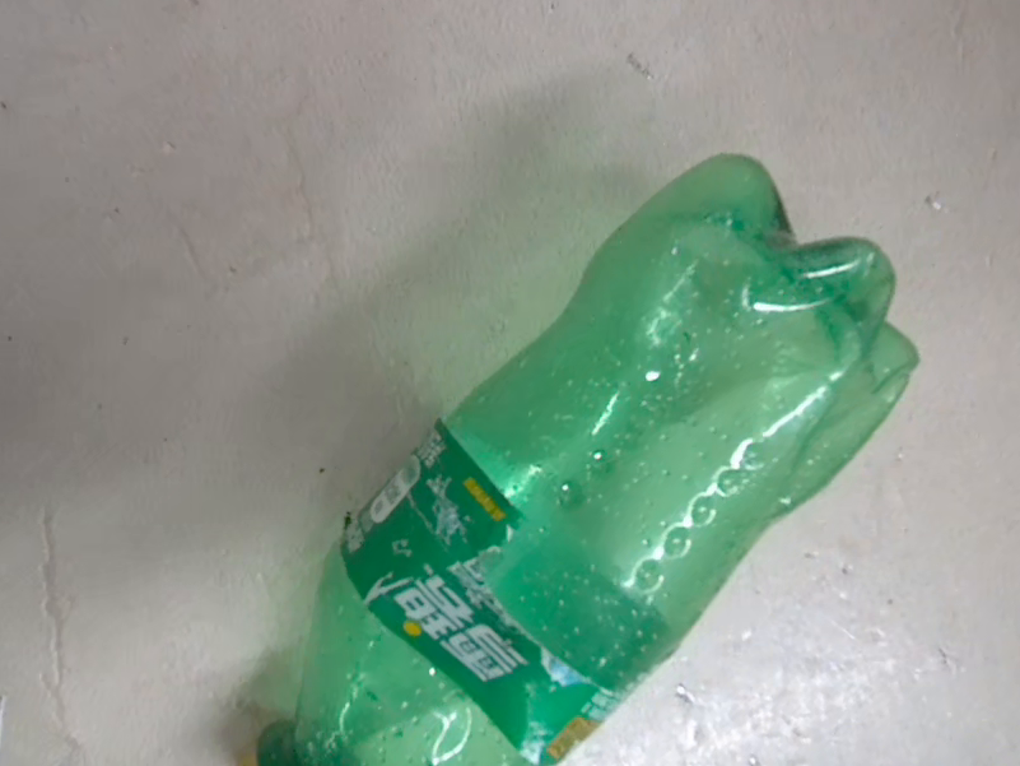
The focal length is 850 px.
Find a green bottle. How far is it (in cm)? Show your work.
Pixel: (627, 440)
Endpoints: (426, 438), (662, 661)
Span in the image = √((662 − 426)² + (661 − 438)²) = 325 px
Actual span ≈ 5.6 cm
Distance = focal length × actual span / span in the image = 850 × 5.6 / 325 = 14.6 cm
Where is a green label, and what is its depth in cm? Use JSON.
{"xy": [467, 599], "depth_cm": 14.4}
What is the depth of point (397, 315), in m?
0.19
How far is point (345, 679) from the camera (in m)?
0.15
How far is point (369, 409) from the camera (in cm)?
19.3
